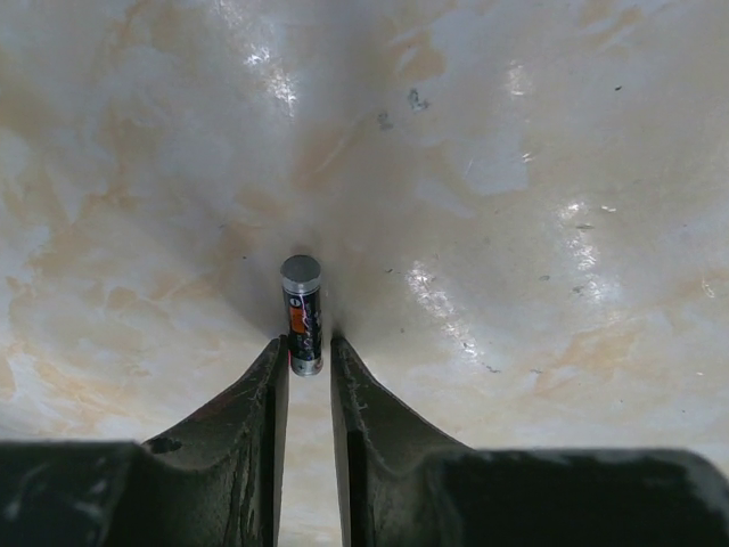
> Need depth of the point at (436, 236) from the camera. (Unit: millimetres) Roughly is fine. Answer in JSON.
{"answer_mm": 113}
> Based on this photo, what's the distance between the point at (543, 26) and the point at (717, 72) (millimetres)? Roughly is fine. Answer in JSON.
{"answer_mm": 28}
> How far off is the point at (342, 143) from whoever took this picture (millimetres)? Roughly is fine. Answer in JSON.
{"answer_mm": 97}
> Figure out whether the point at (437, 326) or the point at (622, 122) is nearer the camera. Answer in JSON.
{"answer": "point at (622, 122)"}
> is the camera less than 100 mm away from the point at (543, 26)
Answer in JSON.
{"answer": true}
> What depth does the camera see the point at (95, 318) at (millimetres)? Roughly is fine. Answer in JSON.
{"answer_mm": 153}
